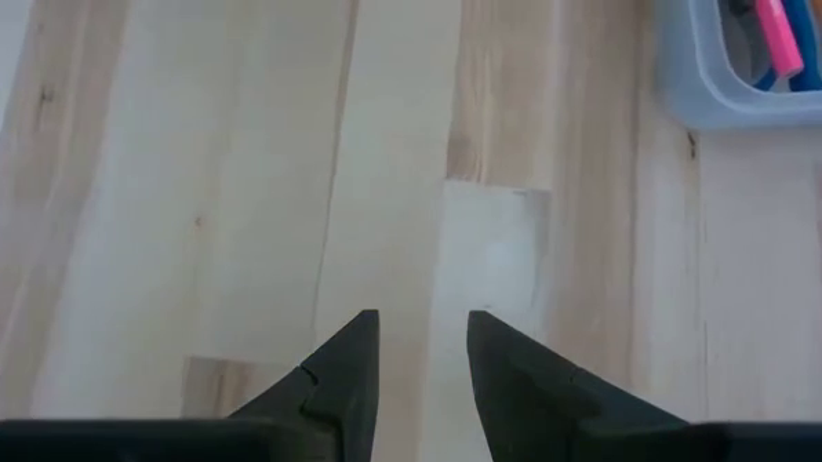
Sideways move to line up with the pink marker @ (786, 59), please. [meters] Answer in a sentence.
The TCP must translate sideways to align with the pink marker @ (786, 59), by 0.136 m right.

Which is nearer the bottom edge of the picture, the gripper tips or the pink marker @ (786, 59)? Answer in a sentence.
The gripper tips are nearer the bottom of the picture than the pink marker @ (786, 59).

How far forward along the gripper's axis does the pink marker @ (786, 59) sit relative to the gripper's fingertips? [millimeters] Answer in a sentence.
The approach-axis offset between the TCP and the pink marker @ (786, 59) is 80 mm.

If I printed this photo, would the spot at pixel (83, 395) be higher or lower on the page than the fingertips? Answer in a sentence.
In the photo, the spot at pixel (83, 395) appears lower than the fingertips.

